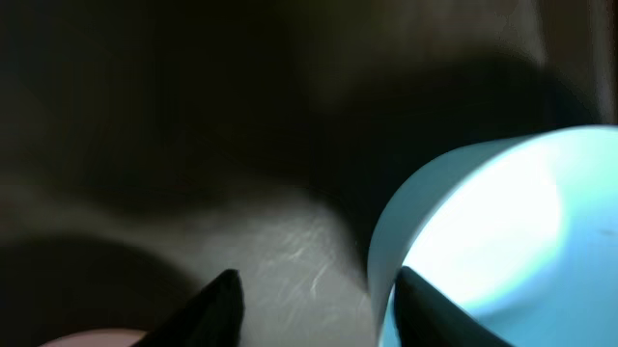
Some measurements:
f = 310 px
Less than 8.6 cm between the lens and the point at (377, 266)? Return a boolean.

false

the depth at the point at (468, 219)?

approx. 13.5 cm

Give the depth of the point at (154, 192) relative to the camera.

approx. 12.1 cm

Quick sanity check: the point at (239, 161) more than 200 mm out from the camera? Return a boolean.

false

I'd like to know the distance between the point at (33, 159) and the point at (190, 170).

approx. 5.5 cm

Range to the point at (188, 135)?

approx. 11.8 cm

